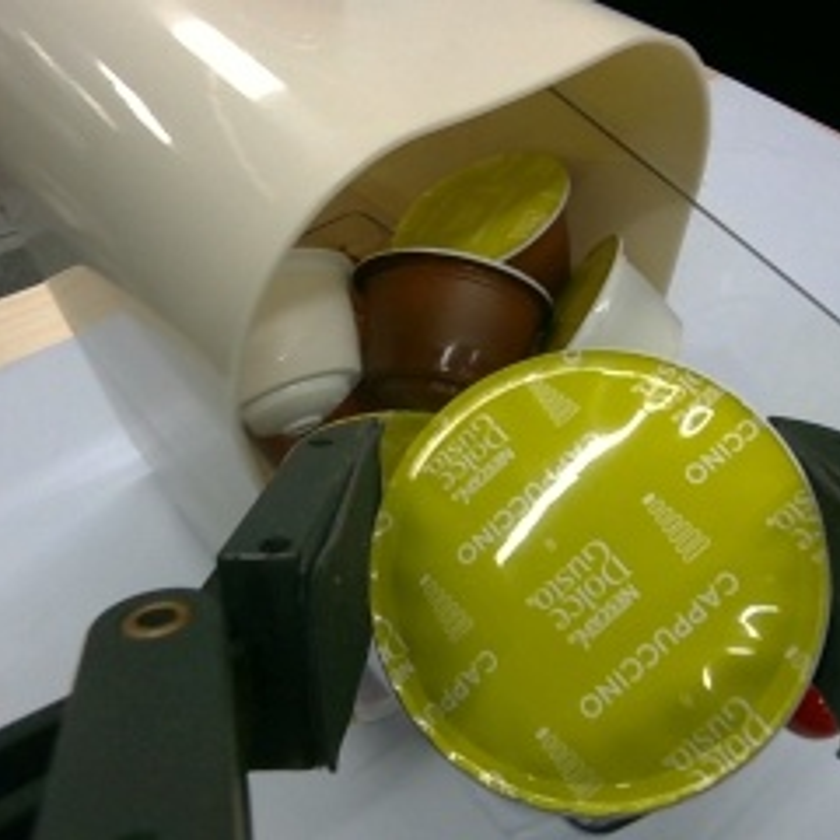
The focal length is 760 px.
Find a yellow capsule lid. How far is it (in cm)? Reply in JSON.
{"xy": [600, 561], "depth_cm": 8.4}
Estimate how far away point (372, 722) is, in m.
0.26
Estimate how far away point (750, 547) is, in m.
0.08
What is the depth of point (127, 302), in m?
0.15
